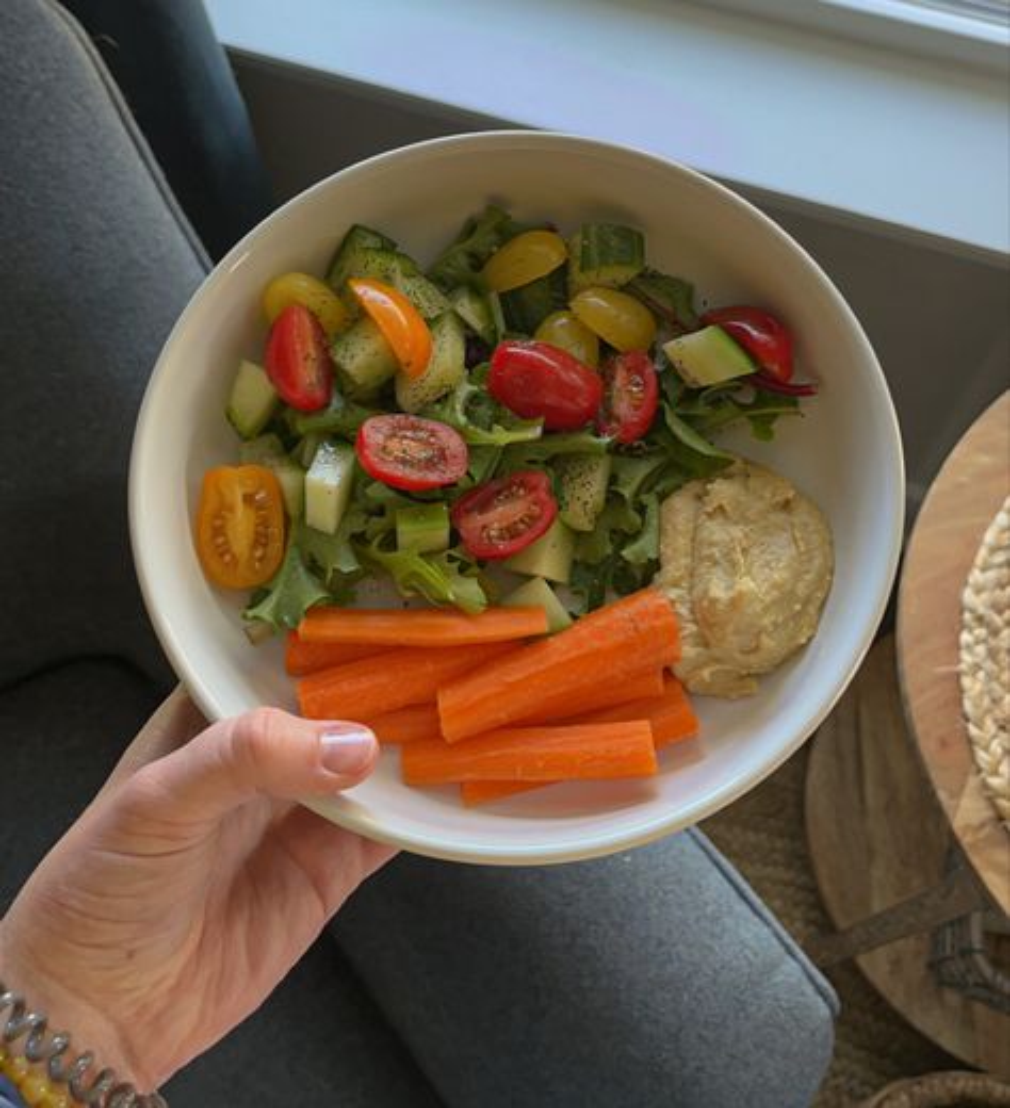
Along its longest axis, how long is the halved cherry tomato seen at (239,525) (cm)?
roughly 3.4 centimeters
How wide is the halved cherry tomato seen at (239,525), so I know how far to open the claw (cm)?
roughly 2.4 centimeters
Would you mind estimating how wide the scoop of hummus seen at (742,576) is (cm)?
roughly 4.7 centimeters
